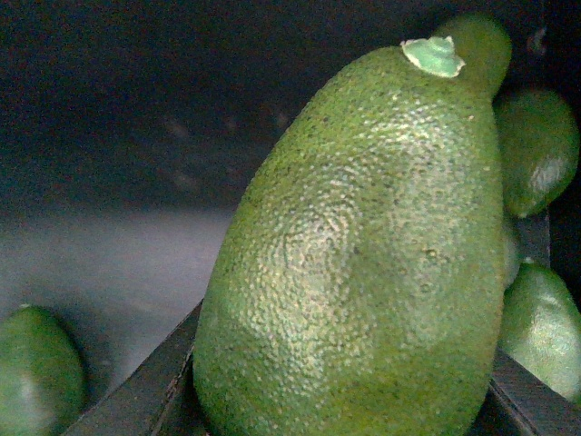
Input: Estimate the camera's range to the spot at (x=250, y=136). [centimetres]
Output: ~27.4 centimetres
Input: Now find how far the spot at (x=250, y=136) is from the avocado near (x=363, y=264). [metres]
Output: ~0.234 metres
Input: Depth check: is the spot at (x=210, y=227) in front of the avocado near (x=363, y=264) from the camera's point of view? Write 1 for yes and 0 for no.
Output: 0
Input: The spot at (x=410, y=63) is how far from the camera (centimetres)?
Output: ~6.3 centimetres
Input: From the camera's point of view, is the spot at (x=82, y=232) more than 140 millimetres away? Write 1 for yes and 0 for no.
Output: 1
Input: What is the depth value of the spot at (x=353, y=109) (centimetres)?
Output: ~6.1 centimetres
